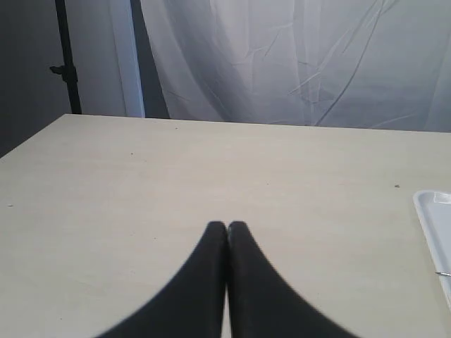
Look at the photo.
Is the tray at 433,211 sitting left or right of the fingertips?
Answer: Should be right.
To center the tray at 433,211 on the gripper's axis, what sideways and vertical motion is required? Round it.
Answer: The gripper should go 0.26 m to the right and 0.15 m down.
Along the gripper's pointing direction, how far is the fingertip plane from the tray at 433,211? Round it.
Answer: That'd be 0.29 m.
